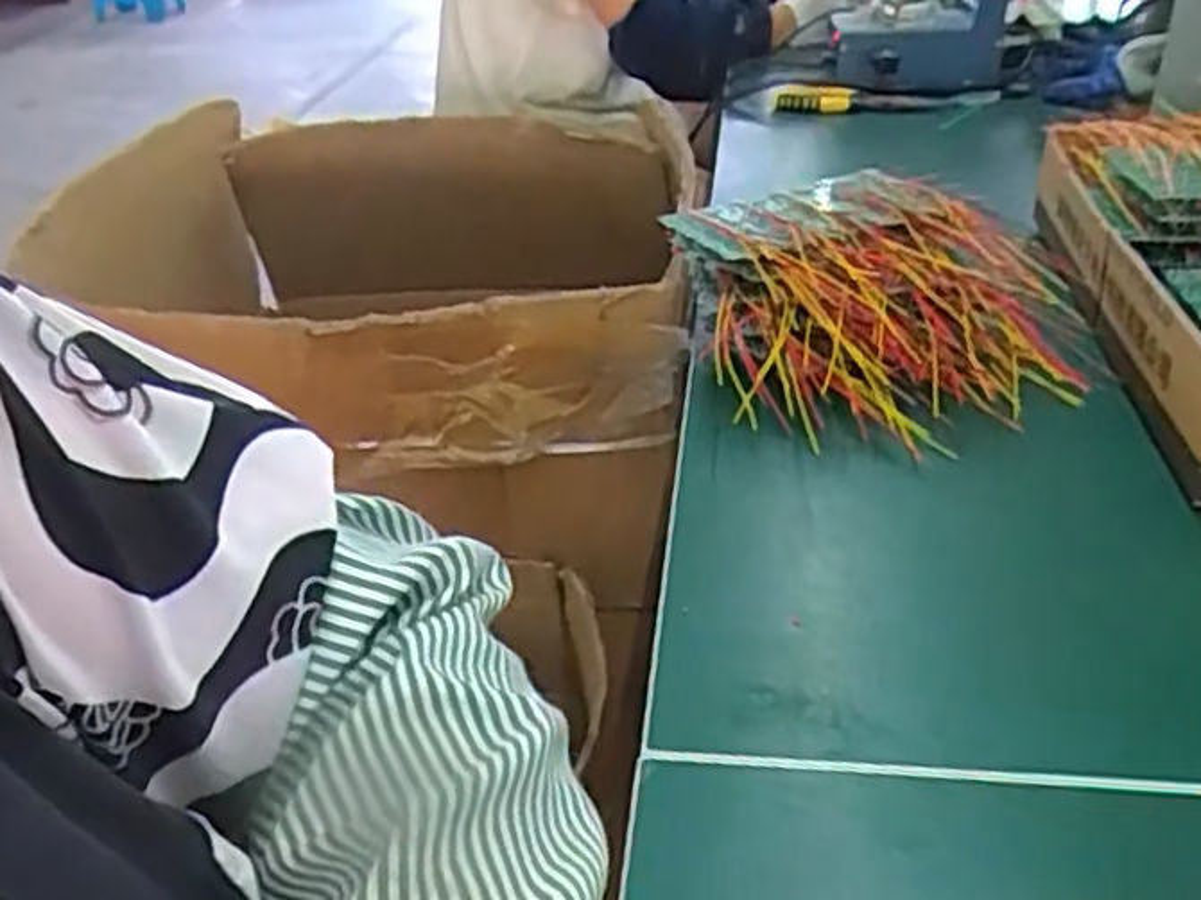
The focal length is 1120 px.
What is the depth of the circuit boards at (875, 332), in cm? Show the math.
Edges: (708, 324), (1083, 324)
Actual span: about 23.3 cm
Span in pixels = 1083 - 708 = 375 px
Depth = focal length * actual span / span in pixels = 1120 * 23.3 / 375 = 69.6 cm
